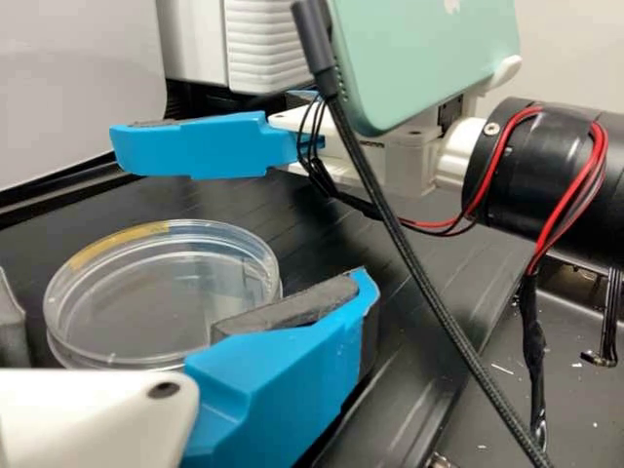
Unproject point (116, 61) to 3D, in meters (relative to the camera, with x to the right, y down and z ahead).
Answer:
(-0.135, -0.118, 0.310)

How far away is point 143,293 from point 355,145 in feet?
0.40

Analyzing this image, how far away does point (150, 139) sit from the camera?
0.24 meters

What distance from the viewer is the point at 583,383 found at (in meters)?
0.35

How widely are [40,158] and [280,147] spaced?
0.17 m

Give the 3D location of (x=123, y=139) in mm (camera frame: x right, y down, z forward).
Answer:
(-102, -50, 243)

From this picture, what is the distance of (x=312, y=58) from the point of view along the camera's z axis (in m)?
0.11

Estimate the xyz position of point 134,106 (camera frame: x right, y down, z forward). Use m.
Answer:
(-0.132, -0.093, 0.332)

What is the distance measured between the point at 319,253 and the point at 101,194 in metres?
0.15

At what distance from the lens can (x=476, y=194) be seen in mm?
164

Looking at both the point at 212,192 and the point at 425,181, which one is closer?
the point at 425,181

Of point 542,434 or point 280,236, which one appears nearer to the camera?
point 542,434

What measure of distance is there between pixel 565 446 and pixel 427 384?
215mm

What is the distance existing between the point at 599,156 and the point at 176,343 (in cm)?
16.0

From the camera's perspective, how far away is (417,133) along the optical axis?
18.3cm

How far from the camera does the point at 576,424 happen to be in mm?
315

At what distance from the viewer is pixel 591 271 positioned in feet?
1.33

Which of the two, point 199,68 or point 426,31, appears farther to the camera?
point 199,68

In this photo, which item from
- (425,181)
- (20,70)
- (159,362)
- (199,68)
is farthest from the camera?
(199,68)

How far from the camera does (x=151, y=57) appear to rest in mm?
333

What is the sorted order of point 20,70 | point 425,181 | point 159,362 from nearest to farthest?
point 159,362, point 425,181, point 20,70

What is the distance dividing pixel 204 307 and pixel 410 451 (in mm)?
96

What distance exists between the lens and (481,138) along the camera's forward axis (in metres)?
0.17
